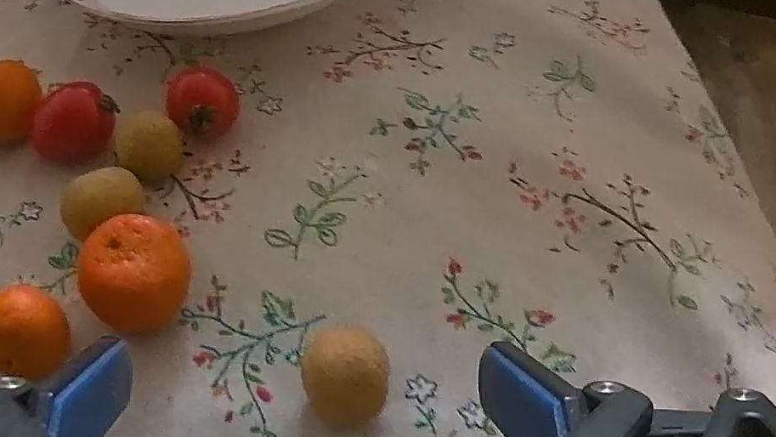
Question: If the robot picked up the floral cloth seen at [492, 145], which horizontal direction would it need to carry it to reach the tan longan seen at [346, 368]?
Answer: left

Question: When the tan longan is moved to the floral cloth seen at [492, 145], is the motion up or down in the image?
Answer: up

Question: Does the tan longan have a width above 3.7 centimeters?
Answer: No.

